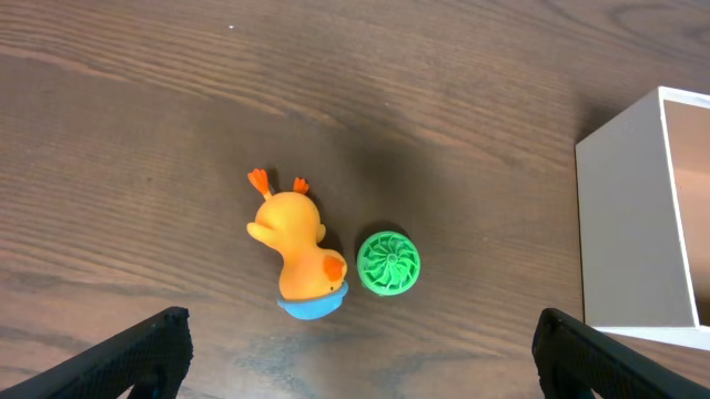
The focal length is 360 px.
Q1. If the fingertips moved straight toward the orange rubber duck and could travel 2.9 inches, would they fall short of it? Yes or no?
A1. yes

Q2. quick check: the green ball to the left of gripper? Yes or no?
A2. no

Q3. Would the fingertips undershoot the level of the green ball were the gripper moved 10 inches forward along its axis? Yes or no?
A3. no

